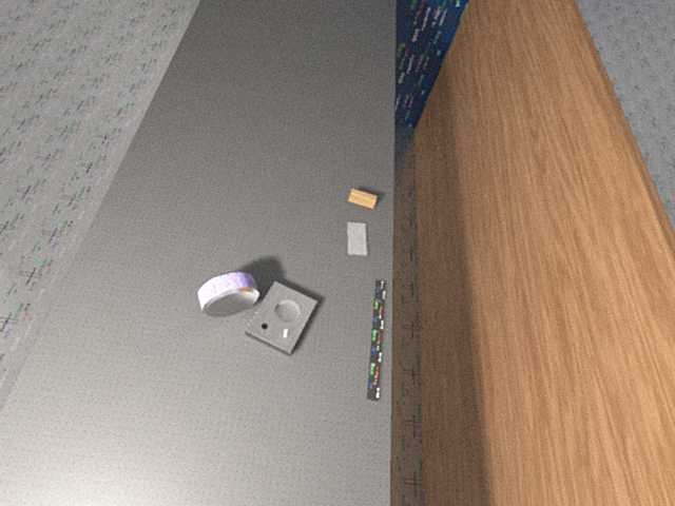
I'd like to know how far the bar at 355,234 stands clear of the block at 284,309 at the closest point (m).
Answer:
0.120
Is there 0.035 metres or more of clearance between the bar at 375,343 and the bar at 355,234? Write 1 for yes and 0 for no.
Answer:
1
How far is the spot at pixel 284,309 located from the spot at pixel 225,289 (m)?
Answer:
0.116
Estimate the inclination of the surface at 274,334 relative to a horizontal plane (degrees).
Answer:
0
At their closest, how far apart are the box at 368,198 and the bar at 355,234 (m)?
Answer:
0.043
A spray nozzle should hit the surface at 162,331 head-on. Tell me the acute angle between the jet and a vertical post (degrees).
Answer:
0
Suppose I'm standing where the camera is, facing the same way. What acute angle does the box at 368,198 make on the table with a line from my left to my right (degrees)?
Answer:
15
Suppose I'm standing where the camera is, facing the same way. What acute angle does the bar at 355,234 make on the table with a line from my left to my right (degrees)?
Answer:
89
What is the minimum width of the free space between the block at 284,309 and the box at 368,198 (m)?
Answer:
0.232
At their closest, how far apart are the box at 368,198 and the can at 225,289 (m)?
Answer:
0.264
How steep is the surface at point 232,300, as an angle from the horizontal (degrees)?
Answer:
90
